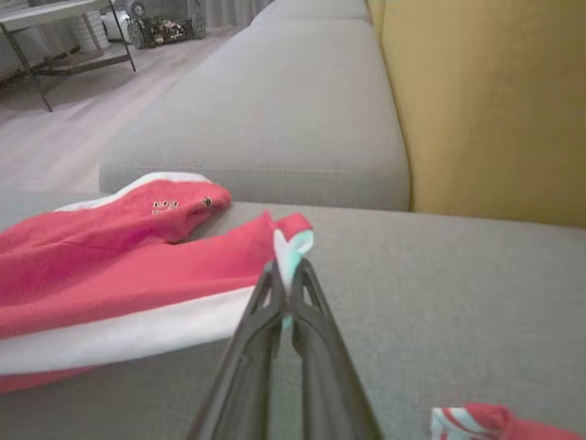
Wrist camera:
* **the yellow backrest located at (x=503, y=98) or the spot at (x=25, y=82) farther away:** spot at (x=25, y=82)
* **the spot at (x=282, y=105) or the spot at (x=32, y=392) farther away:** spot at (x=282, y=105)
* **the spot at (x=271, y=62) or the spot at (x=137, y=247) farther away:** spot at (x=271, y=62)
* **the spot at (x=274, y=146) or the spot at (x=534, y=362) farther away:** spot at (x=274, y=146)
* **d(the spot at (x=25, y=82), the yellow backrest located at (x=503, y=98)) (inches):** 120
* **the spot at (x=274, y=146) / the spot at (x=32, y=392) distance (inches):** 16
